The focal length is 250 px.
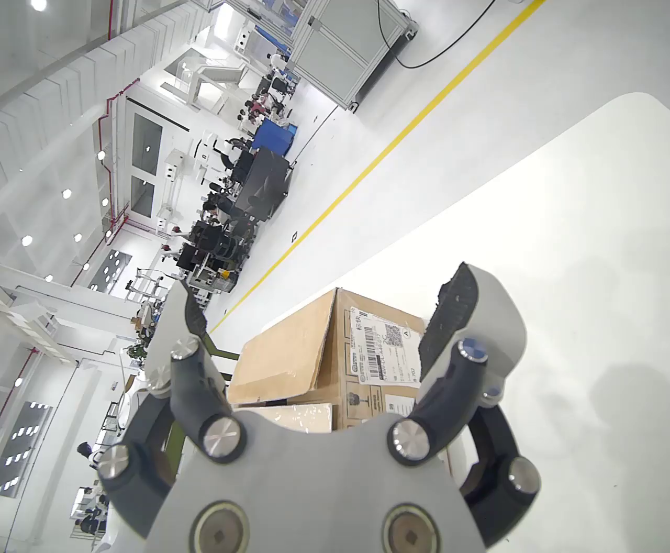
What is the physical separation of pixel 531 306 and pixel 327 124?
3733 millimetres

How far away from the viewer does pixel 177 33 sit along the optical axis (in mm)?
4162

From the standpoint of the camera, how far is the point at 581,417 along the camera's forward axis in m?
0.194

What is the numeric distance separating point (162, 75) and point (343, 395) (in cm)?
697.7

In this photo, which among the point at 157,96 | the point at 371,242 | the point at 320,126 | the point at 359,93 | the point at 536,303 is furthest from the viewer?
the point at 157,96

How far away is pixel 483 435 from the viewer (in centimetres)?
7.6

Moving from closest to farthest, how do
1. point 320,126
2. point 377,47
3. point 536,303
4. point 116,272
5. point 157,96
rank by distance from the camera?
1. point 536,303
2. point 377,47
3. point 320,126
4. point 157,96
5. point 116,272

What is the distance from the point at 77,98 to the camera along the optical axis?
124.86 inches

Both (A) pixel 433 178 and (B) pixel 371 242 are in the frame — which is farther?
(B) pixel 371 242

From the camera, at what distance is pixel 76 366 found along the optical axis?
4.944m

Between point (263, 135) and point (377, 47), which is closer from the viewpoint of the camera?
point (377, 47)

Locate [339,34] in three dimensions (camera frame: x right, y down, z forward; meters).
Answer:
(0.133, -2.160, 2.204)

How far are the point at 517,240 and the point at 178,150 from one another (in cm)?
658.9

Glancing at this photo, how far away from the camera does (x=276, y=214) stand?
3.876 meters

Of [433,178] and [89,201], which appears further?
[89,201]

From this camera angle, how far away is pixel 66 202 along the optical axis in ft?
15.439

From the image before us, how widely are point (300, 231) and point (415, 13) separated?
2.556 m

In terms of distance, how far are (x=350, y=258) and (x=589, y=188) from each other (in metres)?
1.519

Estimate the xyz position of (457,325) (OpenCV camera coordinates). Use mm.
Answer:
(44, 20, 82)

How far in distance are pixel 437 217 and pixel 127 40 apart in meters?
5.484

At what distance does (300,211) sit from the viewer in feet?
10.021

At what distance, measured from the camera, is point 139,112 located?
504.3 cm

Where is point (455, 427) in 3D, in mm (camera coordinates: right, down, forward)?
(33, 41, 60)
